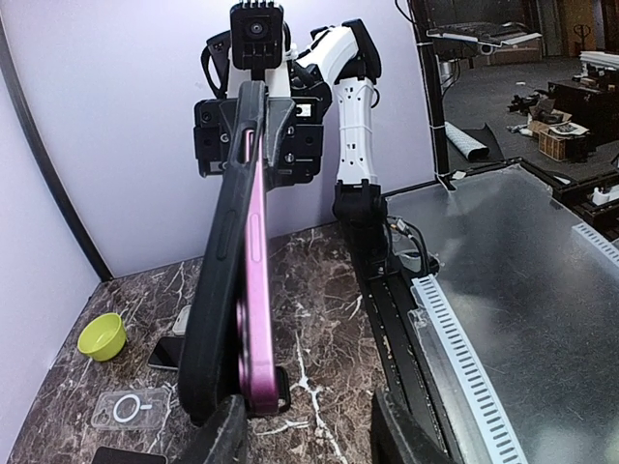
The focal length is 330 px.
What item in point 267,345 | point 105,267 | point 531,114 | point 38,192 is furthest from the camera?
point 531,114

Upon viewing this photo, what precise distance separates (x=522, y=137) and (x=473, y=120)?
2.614 ft

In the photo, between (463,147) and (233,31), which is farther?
(463,147)

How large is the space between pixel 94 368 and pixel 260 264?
0.65 m

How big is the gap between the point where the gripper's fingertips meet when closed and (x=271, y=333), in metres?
0.03

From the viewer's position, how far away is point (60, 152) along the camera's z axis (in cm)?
72.2

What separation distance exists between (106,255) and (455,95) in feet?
16.27

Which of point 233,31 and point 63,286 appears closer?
point 233,31

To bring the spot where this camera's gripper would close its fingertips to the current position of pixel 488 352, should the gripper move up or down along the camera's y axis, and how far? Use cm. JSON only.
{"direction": "down", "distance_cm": 10.6}

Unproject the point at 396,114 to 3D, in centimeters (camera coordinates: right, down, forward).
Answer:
(22.4, -28.1, 73.1)

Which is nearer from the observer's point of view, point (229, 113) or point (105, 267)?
point (229, 113)

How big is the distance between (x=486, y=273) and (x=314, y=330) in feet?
1.00

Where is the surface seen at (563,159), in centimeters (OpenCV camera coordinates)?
(227.6, -63.8, 221.4)

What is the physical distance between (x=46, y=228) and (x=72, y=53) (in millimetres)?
460

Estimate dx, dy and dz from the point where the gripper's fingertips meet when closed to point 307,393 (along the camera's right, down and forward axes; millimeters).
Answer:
(5, 163, 322)

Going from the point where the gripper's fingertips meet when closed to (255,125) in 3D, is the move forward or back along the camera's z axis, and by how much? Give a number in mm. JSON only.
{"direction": "forward", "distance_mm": 39}

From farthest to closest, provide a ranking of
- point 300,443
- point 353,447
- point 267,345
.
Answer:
point 300,443 > point 353,447 > point 267,345

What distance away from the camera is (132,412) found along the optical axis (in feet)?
1.43

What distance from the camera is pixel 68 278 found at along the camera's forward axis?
75.4 centimetres

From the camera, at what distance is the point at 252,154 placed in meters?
0.12

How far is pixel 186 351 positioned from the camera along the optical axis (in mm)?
88

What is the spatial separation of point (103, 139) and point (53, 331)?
503mm

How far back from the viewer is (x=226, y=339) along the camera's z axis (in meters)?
0.09

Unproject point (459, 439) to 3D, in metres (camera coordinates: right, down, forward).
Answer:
(0.180, 0.234, 0.297)

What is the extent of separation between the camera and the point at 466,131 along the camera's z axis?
3163mm

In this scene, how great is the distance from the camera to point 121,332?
1.845 feet

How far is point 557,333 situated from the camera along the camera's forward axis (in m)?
0.36
